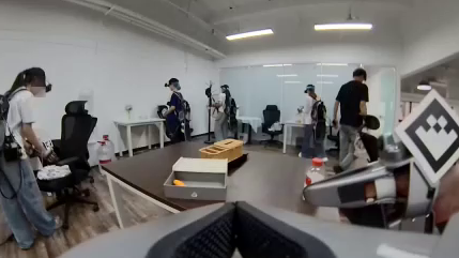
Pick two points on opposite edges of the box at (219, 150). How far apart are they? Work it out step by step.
True size ≈ 26.6 cm
Opposite edges: (200, 150), (242, 150)
Apparent size = 242 - 200 = 42 px
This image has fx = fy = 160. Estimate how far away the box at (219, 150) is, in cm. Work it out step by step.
Depth = focal length * true size / apparent size = 160 * 26.6 / 42 = 101.3 cm
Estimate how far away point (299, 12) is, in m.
3.254
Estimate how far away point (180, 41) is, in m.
3.595
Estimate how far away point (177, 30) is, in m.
3.168
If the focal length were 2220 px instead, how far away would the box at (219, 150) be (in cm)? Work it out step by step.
Depth = focal length * true size / apparent size = 2220 * 26.6 / 42 = 1406.0 cm
